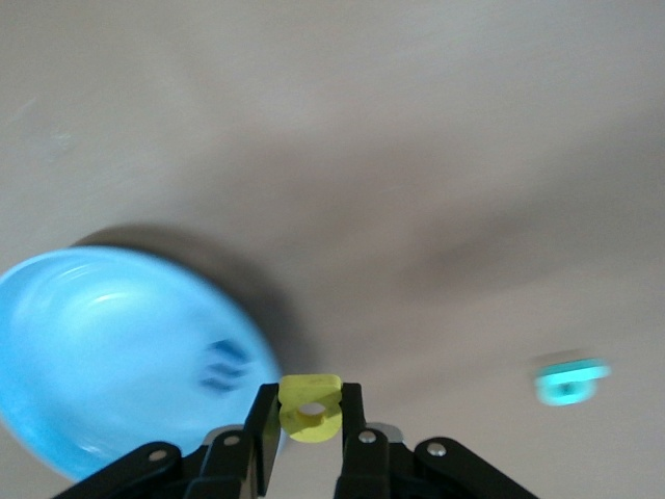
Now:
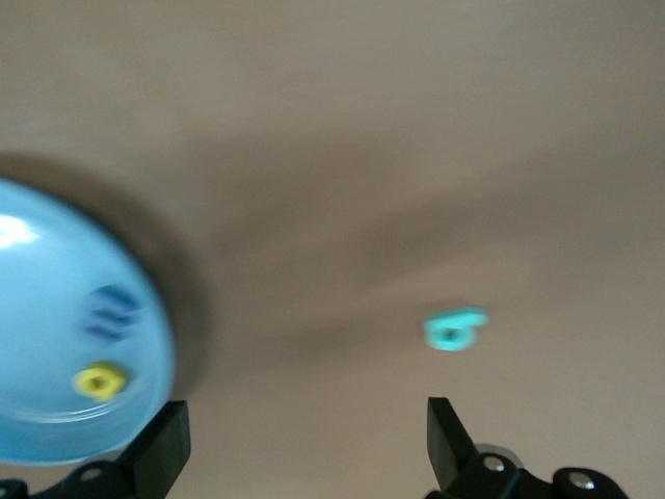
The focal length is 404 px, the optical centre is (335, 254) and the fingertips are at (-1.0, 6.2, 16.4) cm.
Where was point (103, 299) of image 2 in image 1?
[217, 355]
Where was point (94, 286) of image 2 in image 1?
[207, 341]
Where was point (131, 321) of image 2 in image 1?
[243, 373]
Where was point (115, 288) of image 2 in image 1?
[229, 343]
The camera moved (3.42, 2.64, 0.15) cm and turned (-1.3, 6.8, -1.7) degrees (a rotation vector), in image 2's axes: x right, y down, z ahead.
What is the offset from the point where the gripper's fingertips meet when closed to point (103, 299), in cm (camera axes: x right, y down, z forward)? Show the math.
Same point in image 1: (217, 355)
Lens distortion: small
Without the rotation = (217, 355) rotated by (1.3, -6.8, 1.7) degrees = (161, 345)
Disparity in x = 161 - 103 = 58 px
Pixels from centre = 161 - 335 = -174 px
Depth = (focal length * move right - pixels from centre * move ahead) / disparity = (404 * 3.42 - (-174) * 0.15) / 58 = (1381.68 - (-26.1)) / 58 = 1407.78 / 58 = 24.3 cm
Right of the camera ~ -14.1 cm
Down from the camera ~ 2.8 cm
From the fingertips = (right, down, depth) - fingertips = (-14.1, 2.8, 24.3) - (-1.0, 6.2, 16.4) = (-13.1, -3.4, 7.9) cm
Would closing now pinch that exact spot? no
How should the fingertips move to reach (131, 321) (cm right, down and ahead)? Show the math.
Same point in image 1: (243, 373)
Lens distortion: small
Without the rotation = (243, 373) rotated by (1.3, -6.8, 1.7) degrees = (188, 364)
Disparity in x = 188 - 131 = 57 px
Pixels from centre = 188 - 335 = -147 px
Depth = (focal length * move right - pixels from centre * move ahead) / disparity = (404 * 3.42 - (-147) * 0.15) / 57 = (1381.68 - (-22.05)) / 57 = 1403.73 / 57 = 24.6 cm
Right of the camera ~ -12.6 cm
Down from the camera ~ 4.2 cm
From the fingertips = (right, down, depth) - fingertips = (-12.6, 4.2, 24.6) - (-1.0, 6.2, 16.4) = (-11.6, -2.0, 8.2) cm
Would closing now pinch that exact spot? no
